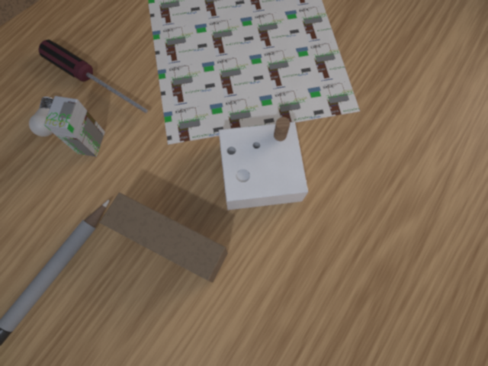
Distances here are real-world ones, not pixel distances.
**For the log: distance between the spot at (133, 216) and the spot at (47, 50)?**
22.4 cm

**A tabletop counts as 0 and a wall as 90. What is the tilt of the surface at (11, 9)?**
90°

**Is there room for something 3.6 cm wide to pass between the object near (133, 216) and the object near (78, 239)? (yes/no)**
no

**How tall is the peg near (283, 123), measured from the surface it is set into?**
2.4 cm

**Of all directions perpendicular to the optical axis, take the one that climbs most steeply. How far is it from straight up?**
72°

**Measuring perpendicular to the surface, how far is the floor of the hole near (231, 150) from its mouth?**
1.1 cm

